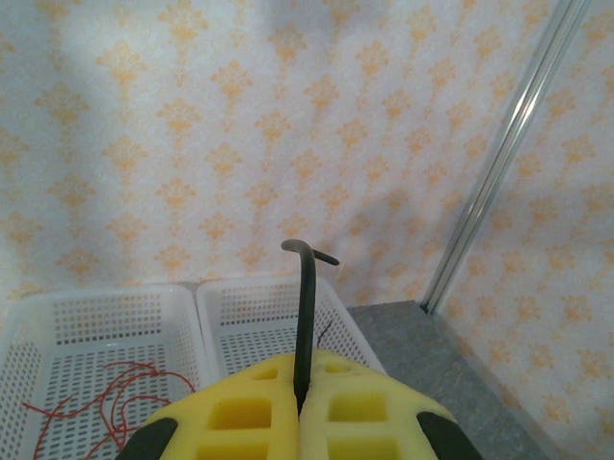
[request] The spot at [141, 163] vs the spot at [558, 358], which is nearer the lens?
[reply] The spot at [141, 163].
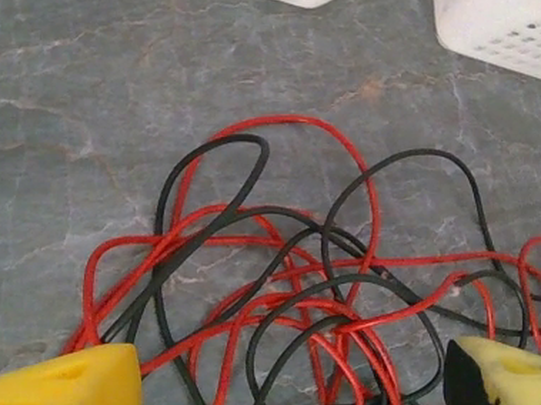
[request] The spot at [76, 245] vs the spot at [361, 217], which is nearer the lens?
[reply] The spot at [76, 245].
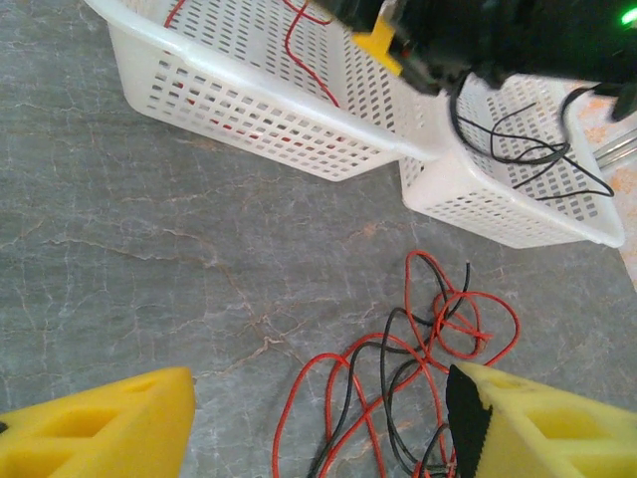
[request] The spot at [308, 214] vs the spot at [400, 149], which is nearer the lens?
[reply] The spot at [400, 149].
